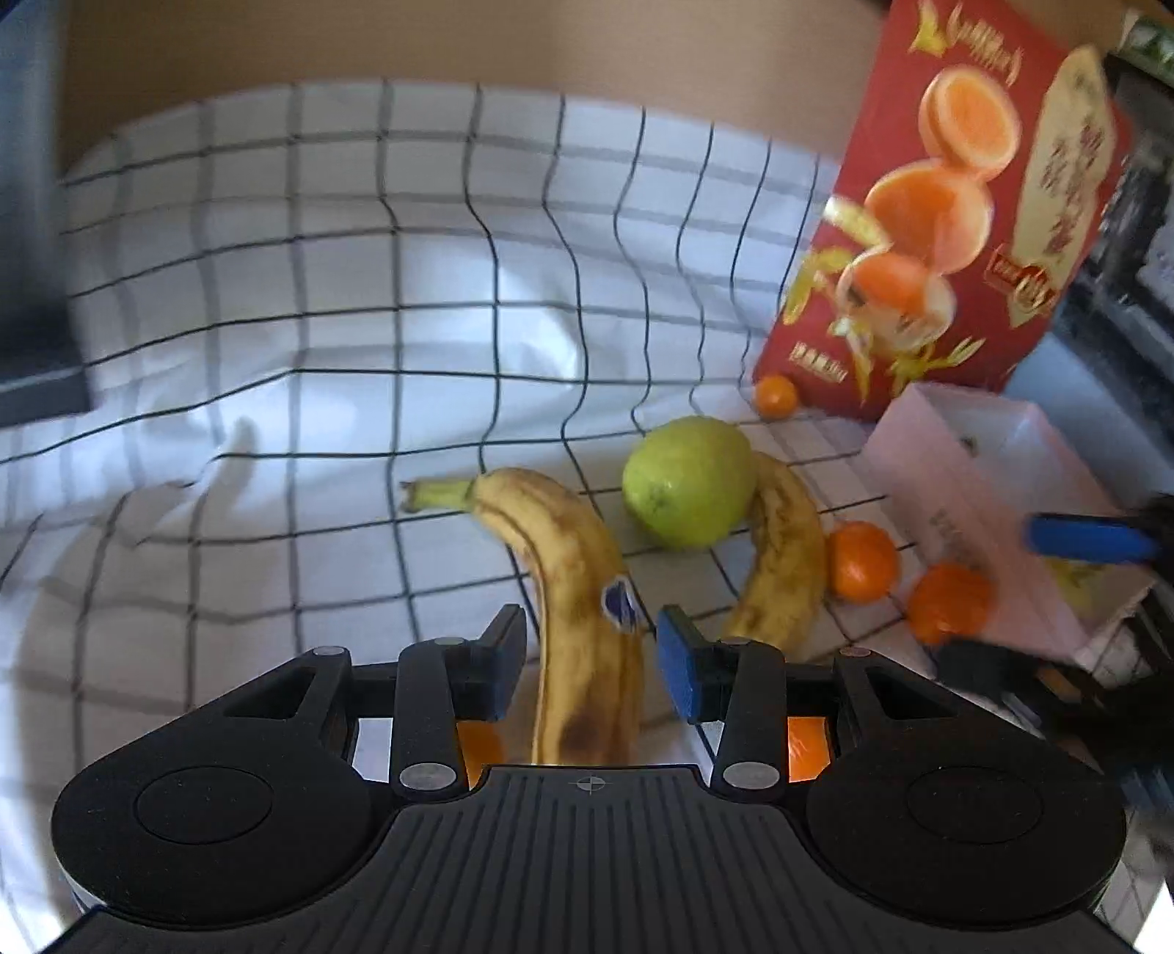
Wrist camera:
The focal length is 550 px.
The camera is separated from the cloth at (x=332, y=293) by 22.3 centimeters.
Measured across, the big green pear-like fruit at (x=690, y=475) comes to 5.9 centimeters.
